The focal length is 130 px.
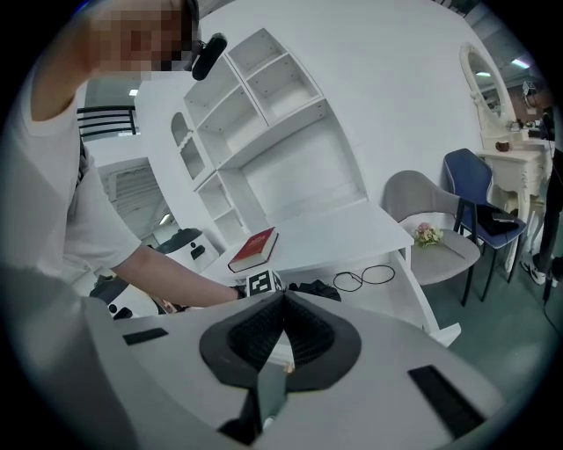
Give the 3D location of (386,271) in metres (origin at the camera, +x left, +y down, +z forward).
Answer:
(-0.315, 0.141, 0.335)

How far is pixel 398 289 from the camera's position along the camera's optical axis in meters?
0.26

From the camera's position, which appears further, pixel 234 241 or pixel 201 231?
pixel 201 231

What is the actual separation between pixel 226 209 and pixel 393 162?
4.121 feet

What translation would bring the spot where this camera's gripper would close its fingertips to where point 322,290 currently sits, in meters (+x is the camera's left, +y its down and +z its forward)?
(-0.103, 0.110, 0.198)

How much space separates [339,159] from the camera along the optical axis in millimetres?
725

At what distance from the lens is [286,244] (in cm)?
56.7

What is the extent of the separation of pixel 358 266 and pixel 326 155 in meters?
0.66

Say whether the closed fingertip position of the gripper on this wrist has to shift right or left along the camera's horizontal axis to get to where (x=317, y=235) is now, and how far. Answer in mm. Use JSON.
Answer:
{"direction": "right", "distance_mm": 137}

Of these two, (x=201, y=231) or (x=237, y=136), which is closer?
(x=237, y=136)

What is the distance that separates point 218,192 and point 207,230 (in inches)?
22.54

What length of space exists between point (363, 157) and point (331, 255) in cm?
67.3

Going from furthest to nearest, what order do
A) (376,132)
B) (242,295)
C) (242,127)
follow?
(242,127), (376,132), (242,295)

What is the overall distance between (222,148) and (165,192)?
4.221 ft

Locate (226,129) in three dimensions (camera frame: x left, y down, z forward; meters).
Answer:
(0.432, -0.724, 0.829)

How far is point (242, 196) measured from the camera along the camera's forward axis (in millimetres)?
873

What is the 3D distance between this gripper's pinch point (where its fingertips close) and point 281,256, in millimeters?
388

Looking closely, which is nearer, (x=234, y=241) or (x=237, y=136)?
(x=237, y=136)

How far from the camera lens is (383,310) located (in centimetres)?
24.3

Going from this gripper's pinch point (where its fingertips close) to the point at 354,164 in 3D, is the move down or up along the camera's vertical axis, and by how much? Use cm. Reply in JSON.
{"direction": "up", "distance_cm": 33.9}

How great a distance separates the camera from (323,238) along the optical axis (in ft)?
1.53

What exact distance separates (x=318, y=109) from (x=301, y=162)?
332mm

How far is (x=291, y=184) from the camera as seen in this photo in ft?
2.89

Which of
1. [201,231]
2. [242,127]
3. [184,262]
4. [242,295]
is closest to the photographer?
[242,295]

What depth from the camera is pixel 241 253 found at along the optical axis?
56.4 cm

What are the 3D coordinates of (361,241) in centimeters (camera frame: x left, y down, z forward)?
(-22.0, 4.5, 34.6)

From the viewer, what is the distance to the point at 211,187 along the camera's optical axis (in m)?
0.94
